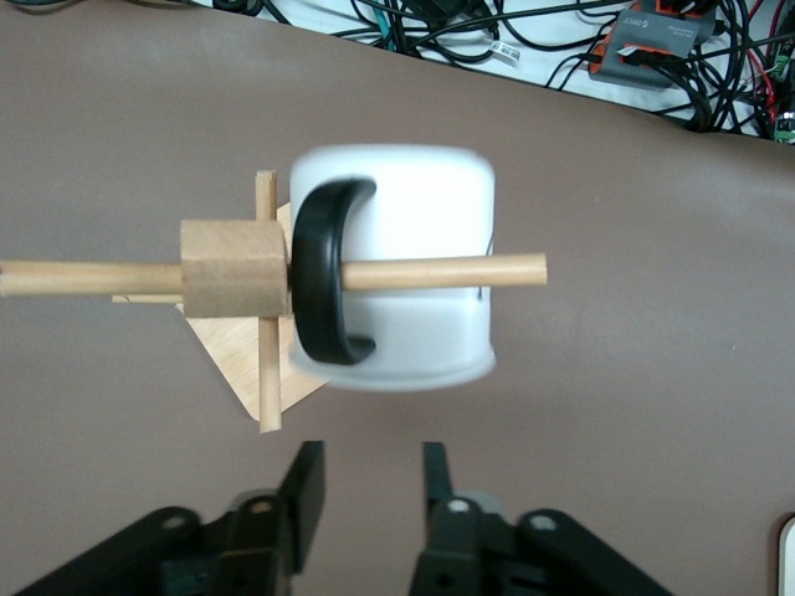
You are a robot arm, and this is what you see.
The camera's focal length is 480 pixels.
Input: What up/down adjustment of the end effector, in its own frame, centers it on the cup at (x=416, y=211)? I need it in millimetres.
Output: Move 95 millimetres up.
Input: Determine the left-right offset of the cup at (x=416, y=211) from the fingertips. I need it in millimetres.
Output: I'd say 16 millimetres to the right.
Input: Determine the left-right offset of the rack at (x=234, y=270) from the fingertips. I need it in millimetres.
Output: I'd say 34 millimetres to the left.
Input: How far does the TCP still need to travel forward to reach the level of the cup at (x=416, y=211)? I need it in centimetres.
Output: 2.6 centimetres more.
